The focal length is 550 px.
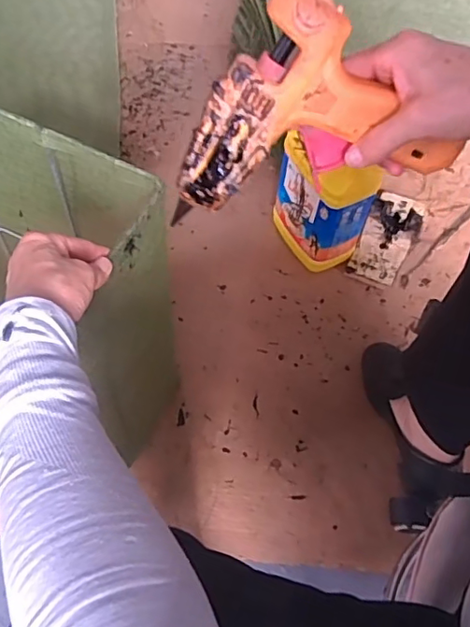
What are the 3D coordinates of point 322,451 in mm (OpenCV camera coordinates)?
(124, 205, 792)

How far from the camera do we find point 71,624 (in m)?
0.188

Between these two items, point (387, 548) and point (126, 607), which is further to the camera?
point (387, 548)

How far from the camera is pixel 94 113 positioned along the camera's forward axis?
104.7 centimetres

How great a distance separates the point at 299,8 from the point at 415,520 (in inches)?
24.26

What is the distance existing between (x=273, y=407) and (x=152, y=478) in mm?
205

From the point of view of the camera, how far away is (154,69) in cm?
117.8

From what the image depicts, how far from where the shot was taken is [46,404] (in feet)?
0.885

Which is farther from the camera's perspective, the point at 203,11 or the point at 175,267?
the point at 203,11

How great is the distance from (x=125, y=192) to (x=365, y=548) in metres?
0.550

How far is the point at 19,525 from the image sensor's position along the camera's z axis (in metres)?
0.224

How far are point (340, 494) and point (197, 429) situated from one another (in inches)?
8.71

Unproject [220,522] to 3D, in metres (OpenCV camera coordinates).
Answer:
(-0.021, 0.289, 0.734)

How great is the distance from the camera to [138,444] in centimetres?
70.7

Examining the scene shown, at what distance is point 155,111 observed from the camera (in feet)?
3.680

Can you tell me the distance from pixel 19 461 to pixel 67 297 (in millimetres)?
126

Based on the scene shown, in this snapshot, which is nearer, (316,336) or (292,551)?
(292,551)

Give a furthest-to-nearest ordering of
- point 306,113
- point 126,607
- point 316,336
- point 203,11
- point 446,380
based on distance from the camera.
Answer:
point 203,11 → point 316,336 → point 446,380 → point 306,113 → point 126,607

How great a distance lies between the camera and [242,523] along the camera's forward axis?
73.5 cm

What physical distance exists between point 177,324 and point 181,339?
28 mm

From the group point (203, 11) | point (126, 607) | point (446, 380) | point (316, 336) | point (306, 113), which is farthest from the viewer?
point (203, 11)

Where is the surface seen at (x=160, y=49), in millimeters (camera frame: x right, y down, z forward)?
(-164, -555, 1204)

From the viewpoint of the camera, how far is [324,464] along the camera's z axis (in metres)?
0.783
